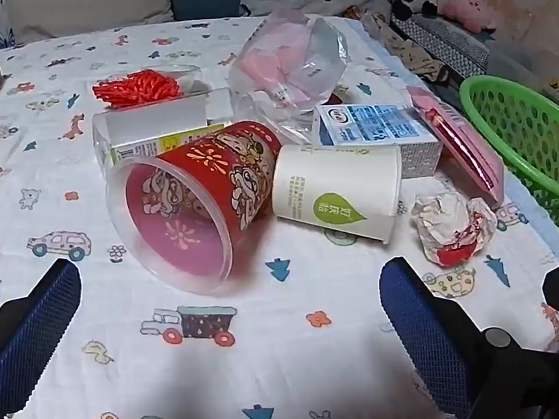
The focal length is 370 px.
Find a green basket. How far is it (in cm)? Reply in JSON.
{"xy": [541, 142], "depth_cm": 43.9}
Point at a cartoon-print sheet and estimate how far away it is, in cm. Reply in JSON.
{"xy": [290, 369], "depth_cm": 18.1}
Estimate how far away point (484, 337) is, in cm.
6.2
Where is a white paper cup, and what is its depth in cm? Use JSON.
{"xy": [347, 189], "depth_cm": 22.5}
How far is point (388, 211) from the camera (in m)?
0.213
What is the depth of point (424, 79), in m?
1.120
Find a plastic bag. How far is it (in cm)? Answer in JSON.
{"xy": [290, 66], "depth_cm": 36.3}
